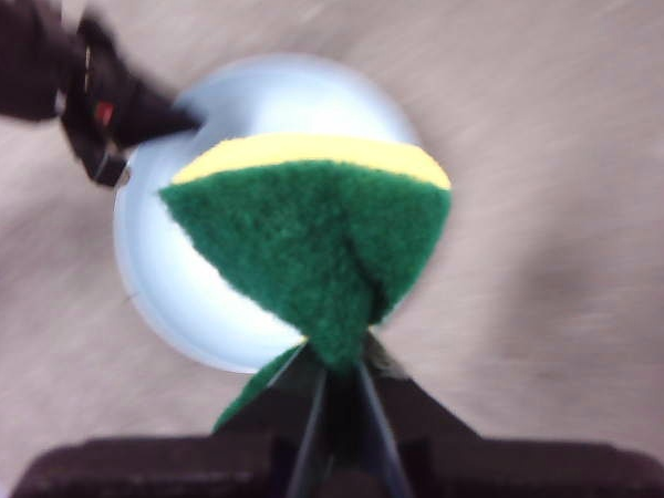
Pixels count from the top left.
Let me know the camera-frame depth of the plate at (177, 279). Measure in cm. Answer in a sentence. Relative to the camera, the plate at (177, 279) sits at a depth of 36.9 centimetres.
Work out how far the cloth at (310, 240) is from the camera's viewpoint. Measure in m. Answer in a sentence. In camera coordinates, the cloth at (310, 240) has a depth of 0.100 metres.
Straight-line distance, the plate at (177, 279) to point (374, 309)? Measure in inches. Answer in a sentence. The direct distance between the plate at (177, 279) and point (374, 309) works out to 11.1 inches.
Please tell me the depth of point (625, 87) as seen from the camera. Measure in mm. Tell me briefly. In camera coordinates, point (625, 87) has a depth of 374 millimetres.
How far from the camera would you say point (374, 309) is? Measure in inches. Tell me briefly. Point (374, 309) lies at roughly 4.5 inches from the camera.
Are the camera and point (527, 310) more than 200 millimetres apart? Yes
